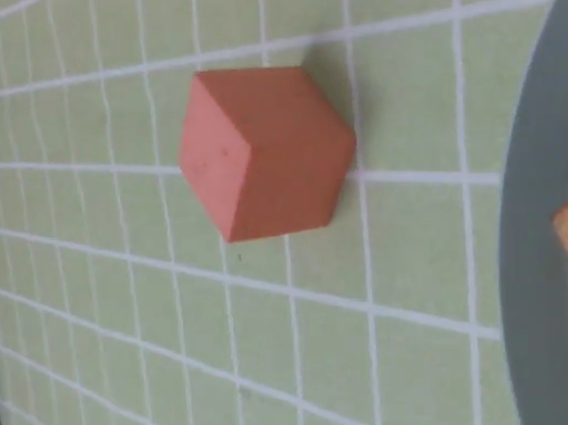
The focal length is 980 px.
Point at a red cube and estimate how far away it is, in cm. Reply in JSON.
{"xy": [266, 152], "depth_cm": 27.1}
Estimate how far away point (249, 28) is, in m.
0.322
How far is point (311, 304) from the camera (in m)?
0.326
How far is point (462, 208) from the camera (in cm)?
25.5
